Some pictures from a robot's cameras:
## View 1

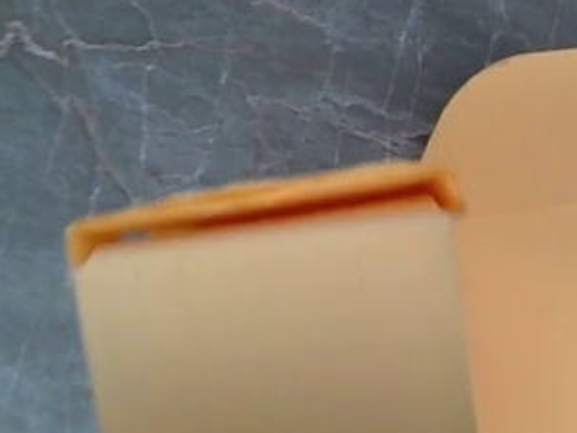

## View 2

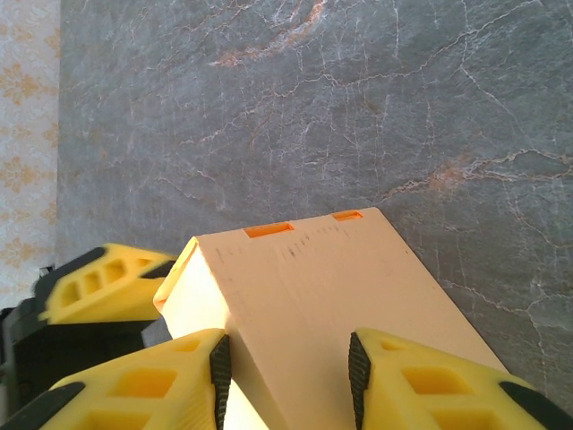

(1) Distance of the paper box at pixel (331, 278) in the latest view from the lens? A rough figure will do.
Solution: 116mm
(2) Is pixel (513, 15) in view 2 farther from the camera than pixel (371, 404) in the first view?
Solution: yes
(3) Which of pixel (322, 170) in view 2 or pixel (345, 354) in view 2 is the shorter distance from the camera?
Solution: pixel (345, 354) in view 2
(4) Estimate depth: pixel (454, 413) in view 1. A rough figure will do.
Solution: 74mm
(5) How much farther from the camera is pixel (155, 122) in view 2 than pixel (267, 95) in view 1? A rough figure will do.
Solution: 129mm
